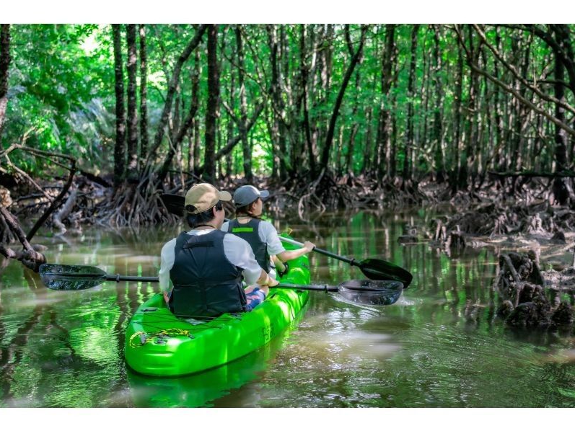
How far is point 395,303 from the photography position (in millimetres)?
6200

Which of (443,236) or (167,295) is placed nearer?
(167,295)

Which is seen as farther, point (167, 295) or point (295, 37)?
point (295, 37)

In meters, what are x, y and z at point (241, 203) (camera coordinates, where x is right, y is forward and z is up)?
(-0.36, 5.35, 0.09)

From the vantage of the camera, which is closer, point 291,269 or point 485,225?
point 291,269

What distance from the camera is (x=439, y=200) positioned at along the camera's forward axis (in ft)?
62.5

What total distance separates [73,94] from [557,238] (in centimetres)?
1070

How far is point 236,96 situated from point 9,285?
62.2 feet

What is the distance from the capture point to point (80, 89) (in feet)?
49.4

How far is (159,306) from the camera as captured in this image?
5093mm

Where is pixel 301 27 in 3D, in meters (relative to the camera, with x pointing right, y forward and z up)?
(0.34, 17.17, 4.65)

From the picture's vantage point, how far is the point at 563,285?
6.66 metres

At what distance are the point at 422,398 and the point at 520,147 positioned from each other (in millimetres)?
16284

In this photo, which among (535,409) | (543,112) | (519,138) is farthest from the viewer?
(519,138)

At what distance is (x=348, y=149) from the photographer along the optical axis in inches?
878

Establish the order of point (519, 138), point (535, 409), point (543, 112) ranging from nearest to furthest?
1. point (535, 409)
2. point (543, 112)
3. point (519, 138)

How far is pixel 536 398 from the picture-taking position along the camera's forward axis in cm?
371

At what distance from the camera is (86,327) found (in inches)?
216

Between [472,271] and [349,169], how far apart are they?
13.3m

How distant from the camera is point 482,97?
21.6 metres

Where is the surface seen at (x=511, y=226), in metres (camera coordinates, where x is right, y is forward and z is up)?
(3.50, 10.82, -0.17)

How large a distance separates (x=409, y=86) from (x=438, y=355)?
15929 mm

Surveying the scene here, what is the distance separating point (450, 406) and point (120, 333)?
269 cm
